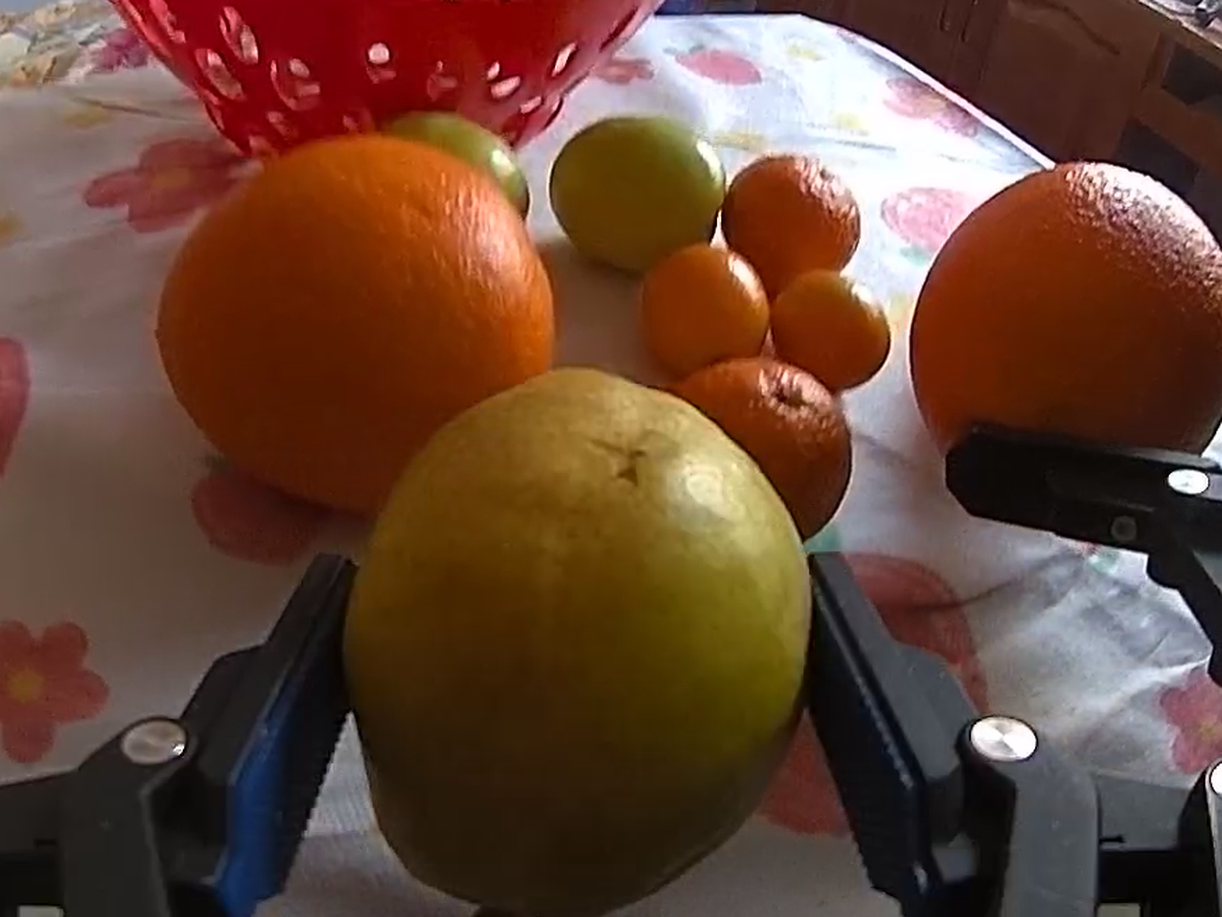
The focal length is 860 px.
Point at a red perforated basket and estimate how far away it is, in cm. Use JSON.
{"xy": [339, 0], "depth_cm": 20.7}
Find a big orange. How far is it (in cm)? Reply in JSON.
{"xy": [363, 289], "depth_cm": 14.8}
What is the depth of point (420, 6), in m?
0.212
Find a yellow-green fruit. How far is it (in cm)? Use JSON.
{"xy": [579, 598], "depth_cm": 8.3}
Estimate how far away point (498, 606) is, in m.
0.084
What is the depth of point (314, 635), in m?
0.094
